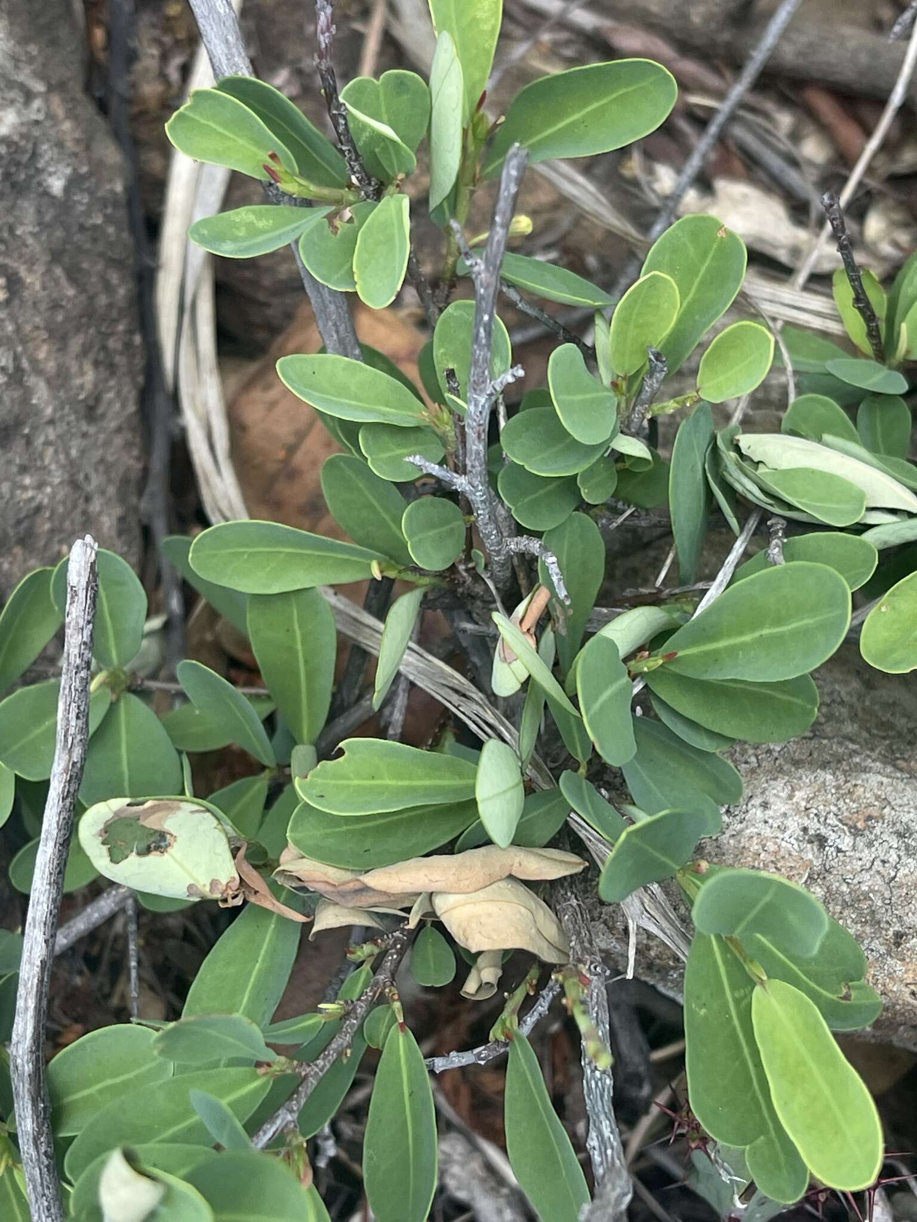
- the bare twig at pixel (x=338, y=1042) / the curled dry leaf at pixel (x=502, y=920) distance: 0.044 m.
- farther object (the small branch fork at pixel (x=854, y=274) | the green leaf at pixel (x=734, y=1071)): The small branch fork.
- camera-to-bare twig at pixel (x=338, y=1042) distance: 0.295 m.
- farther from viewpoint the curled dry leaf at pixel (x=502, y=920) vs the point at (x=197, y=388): The point at (x=197, y=388).
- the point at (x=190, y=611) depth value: 0.437 m.
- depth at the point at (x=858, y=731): 0.353 m.
